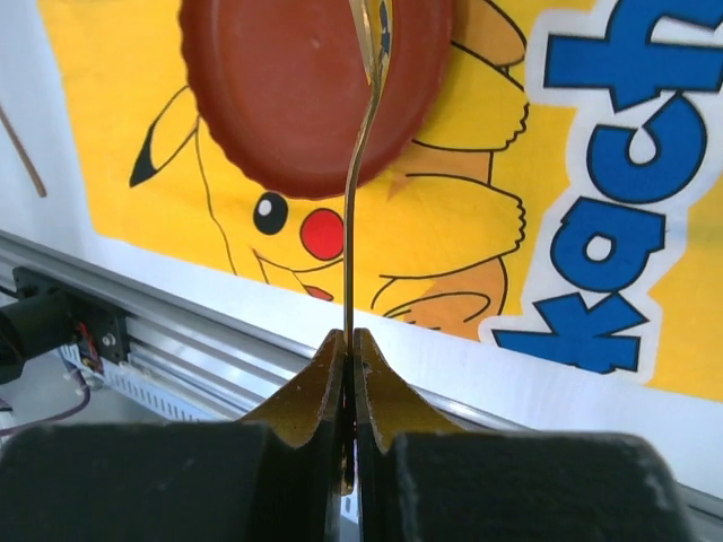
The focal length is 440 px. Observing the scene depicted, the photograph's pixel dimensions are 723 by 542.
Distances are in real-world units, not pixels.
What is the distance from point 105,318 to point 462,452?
507 mm

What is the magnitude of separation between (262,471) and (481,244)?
0.222 metres

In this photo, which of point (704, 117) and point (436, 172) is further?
point (436, 172)

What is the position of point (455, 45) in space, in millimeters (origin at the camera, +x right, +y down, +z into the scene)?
(45, -109, 210)

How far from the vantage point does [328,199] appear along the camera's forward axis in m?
0.280

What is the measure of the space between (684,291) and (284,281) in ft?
0.782

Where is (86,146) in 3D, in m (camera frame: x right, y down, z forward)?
(-0.243, -0.114, 0.387)

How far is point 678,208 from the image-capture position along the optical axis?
0.631ft

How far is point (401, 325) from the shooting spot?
0.289m

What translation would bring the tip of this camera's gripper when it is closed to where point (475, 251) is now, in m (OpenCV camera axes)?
(0.066, -0.033, 0.094)

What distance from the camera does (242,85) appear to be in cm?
27.9

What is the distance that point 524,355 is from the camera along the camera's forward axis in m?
0.253

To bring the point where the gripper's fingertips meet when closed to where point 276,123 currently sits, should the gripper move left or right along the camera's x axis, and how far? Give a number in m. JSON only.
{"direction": "left", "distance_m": 0.050}

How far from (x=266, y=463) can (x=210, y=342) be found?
0.392 metres

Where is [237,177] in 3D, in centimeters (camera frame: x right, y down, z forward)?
(-8.6, -6.8, 30.9)

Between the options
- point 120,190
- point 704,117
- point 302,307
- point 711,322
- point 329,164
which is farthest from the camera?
point 120,190

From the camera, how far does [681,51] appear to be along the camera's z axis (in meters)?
0.175

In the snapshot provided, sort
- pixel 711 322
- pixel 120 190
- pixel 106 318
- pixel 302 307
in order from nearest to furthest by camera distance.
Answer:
pixel 711 322, pixel 302 307, pixel 120 190, pixel 106 318

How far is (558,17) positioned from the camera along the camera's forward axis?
189 millimetres

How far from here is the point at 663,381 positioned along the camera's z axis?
0.716ft

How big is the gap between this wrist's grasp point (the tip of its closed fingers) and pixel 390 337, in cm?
15.0

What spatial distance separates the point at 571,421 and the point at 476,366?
6.1 centimetres

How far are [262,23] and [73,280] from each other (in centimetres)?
37.3

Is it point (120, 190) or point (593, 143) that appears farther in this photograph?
point (120, 190)

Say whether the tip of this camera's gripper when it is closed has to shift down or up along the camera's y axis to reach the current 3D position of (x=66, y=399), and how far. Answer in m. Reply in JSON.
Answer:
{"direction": "down", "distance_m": 0.149}

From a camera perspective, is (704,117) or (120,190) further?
(120,190)

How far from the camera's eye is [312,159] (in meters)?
0.271
